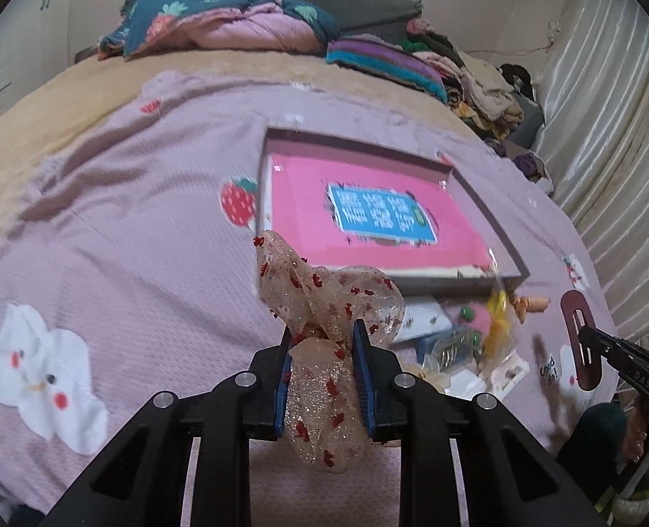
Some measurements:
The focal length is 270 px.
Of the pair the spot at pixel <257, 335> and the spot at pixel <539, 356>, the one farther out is the spot at pixel <539, 356>.
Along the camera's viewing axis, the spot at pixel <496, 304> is 215mm out.
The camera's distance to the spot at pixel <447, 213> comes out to 355mm.
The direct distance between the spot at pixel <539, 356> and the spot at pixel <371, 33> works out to 2095mm.
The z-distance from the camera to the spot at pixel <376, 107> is 574mm.
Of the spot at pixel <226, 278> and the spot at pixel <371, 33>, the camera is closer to the spot at pixel <226, 278>.
